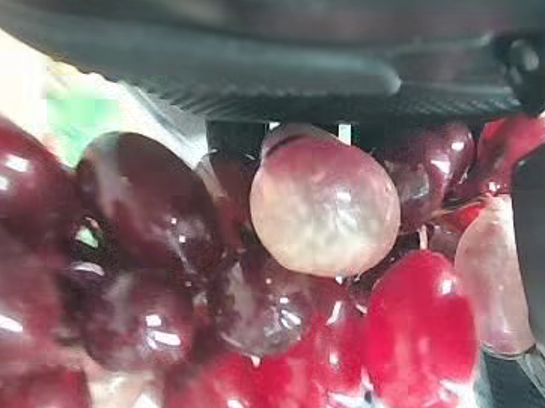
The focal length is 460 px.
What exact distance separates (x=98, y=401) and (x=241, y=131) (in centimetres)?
6.2

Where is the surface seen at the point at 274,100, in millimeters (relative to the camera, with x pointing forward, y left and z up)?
(84, -1, 18)

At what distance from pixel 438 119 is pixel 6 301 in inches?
3.37

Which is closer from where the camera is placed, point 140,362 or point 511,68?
point 511,68

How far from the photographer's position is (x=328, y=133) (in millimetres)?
95

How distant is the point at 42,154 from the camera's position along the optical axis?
3.41 inches

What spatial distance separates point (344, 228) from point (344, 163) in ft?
0.039

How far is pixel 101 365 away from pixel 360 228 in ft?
0.182

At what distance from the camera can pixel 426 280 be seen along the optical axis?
0.081m

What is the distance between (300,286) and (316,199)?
16 millimetres

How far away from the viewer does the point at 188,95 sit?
7.6 cm

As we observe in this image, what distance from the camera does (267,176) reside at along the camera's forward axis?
0.275 ft

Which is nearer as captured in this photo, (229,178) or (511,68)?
(511,68)

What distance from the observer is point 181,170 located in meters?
0.093

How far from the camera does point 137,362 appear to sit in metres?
0.086

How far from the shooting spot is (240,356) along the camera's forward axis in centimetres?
8.7

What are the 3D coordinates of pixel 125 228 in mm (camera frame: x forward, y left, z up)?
(86, 26, -5)

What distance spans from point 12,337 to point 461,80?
78 mm

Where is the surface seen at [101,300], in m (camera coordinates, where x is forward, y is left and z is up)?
(0.086, 0.030, -0.018)

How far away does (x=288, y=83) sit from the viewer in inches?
2.55
